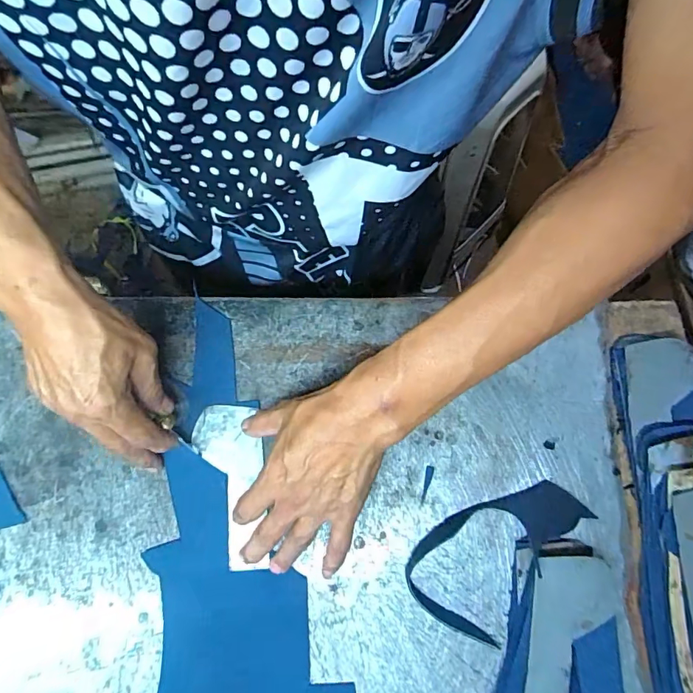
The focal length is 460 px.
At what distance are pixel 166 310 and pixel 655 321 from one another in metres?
0.455

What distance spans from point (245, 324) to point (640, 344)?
0.352 metres

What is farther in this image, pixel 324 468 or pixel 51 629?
pixel 51 629

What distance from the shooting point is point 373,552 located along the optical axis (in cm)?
37.7

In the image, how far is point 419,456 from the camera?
395 millimetres

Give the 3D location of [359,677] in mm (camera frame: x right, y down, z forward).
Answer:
(10, 259, 356)

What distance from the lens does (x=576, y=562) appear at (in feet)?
1.183

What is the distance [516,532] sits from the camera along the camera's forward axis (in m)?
0.376

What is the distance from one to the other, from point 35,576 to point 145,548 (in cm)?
8.8

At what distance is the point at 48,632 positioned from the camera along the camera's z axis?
1.173 ft

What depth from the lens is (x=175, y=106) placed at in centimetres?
24.2

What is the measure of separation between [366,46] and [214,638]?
0.416 meters

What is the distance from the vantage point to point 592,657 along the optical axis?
34.7 centimetres

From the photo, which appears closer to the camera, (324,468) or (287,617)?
(324,468)

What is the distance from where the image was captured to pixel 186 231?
19.13 inches

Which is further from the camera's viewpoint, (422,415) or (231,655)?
(231,655)

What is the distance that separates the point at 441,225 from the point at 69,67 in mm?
364

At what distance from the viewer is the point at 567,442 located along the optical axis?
0.395 m

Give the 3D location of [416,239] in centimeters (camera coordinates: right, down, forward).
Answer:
(8.0, -12.2, 51.7)

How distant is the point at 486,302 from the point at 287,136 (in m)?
0.153

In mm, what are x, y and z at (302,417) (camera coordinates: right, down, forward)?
(-31, 49, 317)
